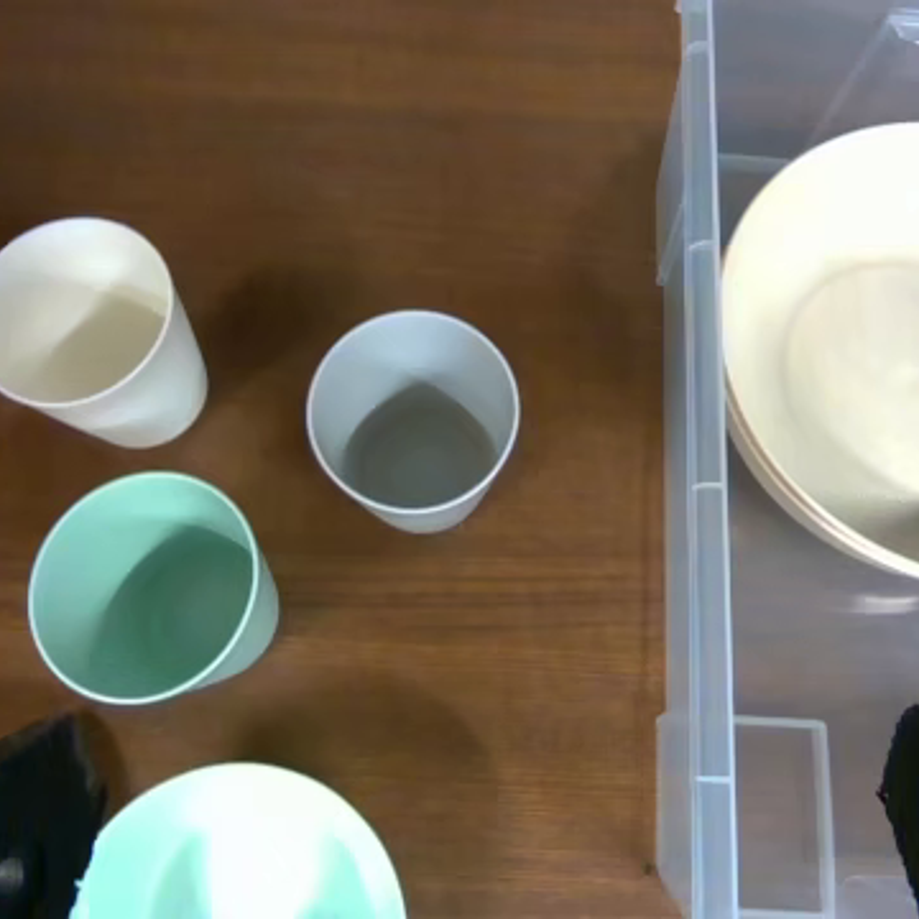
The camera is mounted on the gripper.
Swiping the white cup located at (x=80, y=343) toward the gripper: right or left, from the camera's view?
right
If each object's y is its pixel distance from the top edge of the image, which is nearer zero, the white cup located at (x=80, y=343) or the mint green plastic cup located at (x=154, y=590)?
the white cup
